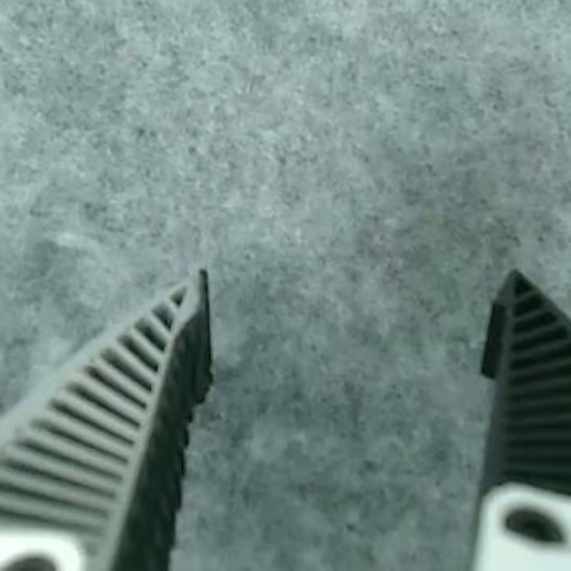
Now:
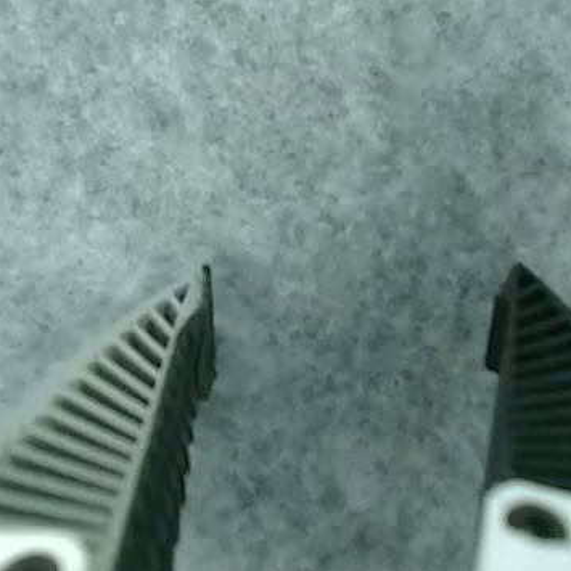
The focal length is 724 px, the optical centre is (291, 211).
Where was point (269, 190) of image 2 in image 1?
[80, 121]
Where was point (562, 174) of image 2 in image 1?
[336, 44]
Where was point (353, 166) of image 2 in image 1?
[148, 82]
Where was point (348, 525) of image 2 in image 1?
[248, 399]
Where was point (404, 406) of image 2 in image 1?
[264, 276]
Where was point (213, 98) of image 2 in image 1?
[7, 58]
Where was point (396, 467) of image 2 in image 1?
[276, 333]
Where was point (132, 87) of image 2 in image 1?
out of view
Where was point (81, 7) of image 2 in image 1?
out of view
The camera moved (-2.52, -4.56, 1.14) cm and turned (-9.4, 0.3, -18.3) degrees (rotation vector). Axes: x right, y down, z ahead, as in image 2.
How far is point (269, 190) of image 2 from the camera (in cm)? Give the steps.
In image 1: (80, 121)
Lens distortion: small
Without the rotation = (80, 121) rotated by (9.4, -0.3, 18.3) degrees = (127, -68)
Shift in y = -68 - 190 = -258 px
Pixels from centre = -68 - 211 = -279 px
Depth = (focal length × move down - pixels from centre × move ahead) / shift = (724 × (-4.56) - (-279) × 1.14) / (-258) = (-3301.44 - (-318.06)) / (-258) = -2983.38 / (-258) = 11.6 cm
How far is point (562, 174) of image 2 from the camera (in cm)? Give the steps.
In image 1: (336, 44)
Lens distortion: small
Without the rotation = (336, 44) rotated by (9.4, -0.3, 18.3) degrees = (407, -61)
Shift in y = -61 - 174 = -235 px
Pixels from centre = -61 - 211 = -272 px
Depth = (focal length × move down - pixels from centre × move ahead) / shift = (724 × (-4.56) - (-272) × 1.14) / (-235) = (-3301.44 - (-310.08)) / (-235) = -2991.36 / (-235) = 12.7 cm
